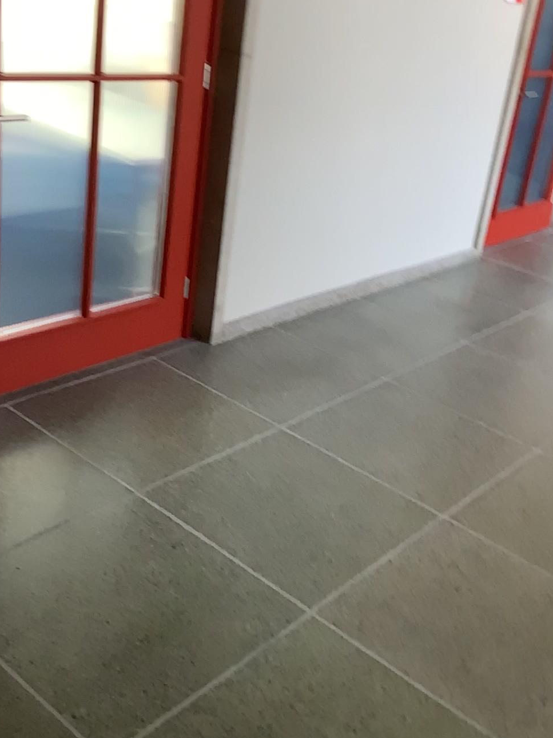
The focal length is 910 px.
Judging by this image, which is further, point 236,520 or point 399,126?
point 399,126

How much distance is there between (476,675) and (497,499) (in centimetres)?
86

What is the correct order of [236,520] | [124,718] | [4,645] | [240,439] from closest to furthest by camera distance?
[124,718] → [4,645] → [236,520] → [240,439]

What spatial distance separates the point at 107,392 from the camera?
11.0 ft

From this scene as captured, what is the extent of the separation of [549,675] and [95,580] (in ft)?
3.83

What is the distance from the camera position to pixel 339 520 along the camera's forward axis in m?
2.82

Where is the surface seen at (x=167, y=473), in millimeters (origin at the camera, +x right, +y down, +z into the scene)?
(-343, 328, 2929)

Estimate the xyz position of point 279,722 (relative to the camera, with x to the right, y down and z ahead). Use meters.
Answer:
(0.01, 0.78, 2.09)

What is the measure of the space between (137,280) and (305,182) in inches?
38.0

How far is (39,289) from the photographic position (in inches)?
124

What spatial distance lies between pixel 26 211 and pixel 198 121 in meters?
0.83

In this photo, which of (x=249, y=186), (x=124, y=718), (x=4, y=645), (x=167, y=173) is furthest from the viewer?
(x=249, y=186)

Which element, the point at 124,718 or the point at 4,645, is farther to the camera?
the point at 4,645

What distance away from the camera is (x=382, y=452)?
10.6 feet

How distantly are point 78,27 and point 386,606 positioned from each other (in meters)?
2.00

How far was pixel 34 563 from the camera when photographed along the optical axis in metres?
2.44

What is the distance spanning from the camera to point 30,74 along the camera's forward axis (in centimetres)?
278

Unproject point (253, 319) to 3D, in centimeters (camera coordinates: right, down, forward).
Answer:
(-10, -22, 409)

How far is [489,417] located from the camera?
11.7ft

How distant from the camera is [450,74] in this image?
4.60 metres

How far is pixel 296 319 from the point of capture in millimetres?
4249

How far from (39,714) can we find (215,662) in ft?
1.37

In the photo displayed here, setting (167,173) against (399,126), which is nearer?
(167,173)
